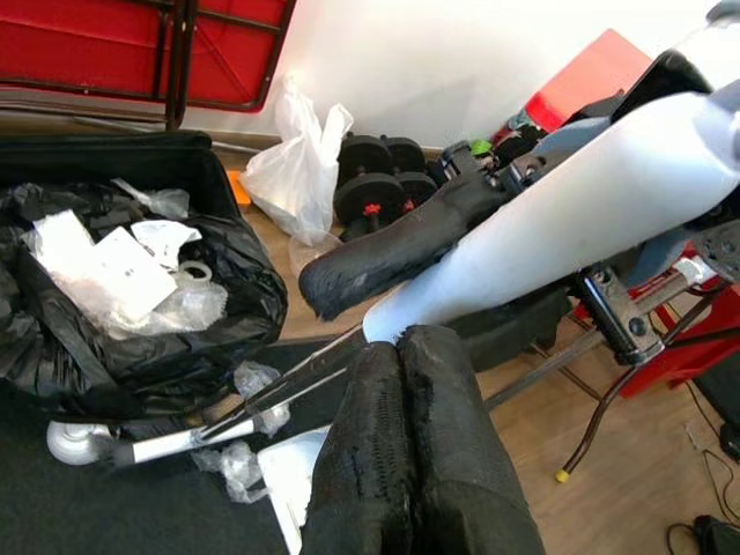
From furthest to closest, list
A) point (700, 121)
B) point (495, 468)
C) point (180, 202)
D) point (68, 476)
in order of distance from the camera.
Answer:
point (180, 202), point (68, 476), point (700, 121), point (495, 468)

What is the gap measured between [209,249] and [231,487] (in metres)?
0.39

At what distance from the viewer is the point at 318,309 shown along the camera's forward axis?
0.473 ft

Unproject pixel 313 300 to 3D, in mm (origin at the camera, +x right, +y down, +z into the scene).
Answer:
(-19, 8, 142)

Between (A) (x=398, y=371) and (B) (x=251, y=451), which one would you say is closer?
(A) (x=398, y=371)

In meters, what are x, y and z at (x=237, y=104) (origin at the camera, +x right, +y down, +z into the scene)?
(-0.307, -0.375, 1.039)

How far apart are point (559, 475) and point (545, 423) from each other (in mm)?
127

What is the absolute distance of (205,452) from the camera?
0.76m

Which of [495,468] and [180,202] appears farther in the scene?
[180,202]

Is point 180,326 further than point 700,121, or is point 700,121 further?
point 180,326

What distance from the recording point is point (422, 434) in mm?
66

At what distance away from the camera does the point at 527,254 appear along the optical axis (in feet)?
0.44

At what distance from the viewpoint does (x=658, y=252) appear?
0.519 ft

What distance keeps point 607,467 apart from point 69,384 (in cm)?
115.2

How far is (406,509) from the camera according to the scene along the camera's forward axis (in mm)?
61

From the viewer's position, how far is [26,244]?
2.277 feet

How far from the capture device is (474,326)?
0.487 ft

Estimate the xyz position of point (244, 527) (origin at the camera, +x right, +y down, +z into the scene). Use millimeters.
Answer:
(-207, 401, 732)

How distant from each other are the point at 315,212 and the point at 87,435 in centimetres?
63.2

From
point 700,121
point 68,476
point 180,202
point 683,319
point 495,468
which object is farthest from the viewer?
point 683,319

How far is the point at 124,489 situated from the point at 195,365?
8.15 inches

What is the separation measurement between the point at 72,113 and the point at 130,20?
21.7 cm

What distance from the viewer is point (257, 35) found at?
94.2 centimetres
